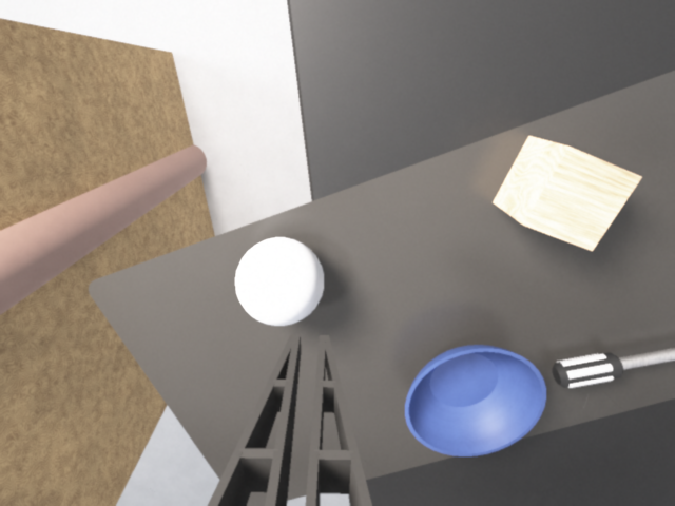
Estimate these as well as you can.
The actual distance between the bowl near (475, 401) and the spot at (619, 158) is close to 21.1 cm.
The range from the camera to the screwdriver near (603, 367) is 30.2 cm.
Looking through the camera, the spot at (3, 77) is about 45.9 cm away.
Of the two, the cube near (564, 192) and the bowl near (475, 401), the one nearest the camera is the cube.
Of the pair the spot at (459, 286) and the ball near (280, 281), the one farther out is the spot at (459, 286).
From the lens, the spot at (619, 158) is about 25.8 cm away.
